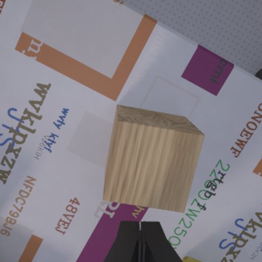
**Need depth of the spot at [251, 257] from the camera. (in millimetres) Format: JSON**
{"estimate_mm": 206}

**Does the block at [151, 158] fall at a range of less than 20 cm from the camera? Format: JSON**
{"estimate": true}

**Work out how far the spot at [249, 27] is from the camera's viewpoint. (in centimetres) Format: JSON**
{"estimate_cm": 90.4}

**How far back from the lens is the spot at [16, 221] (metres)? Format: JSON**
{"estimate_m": 0.189}

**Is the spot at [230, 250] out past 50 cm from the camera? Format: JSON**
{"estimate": false}

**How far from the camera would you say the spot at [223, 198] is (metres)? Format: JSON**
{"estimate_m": 0.193}

